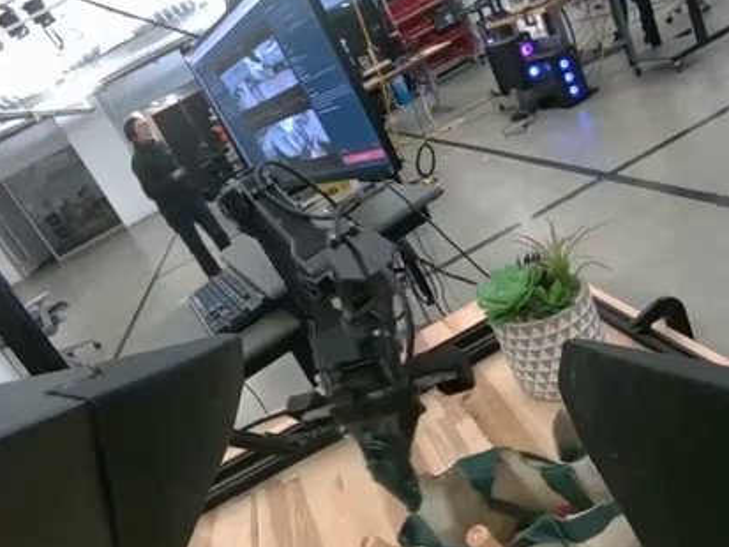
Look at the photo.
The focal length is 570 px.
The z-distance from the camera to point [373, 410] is 0.54 meters.
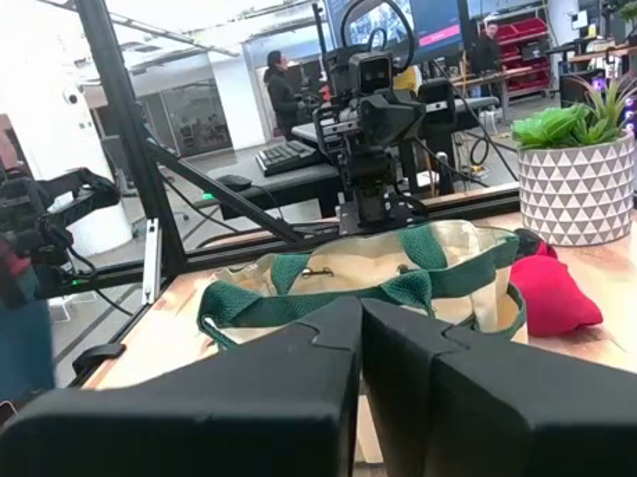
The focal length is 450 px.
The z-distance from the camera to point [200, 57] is 4.74 meters.
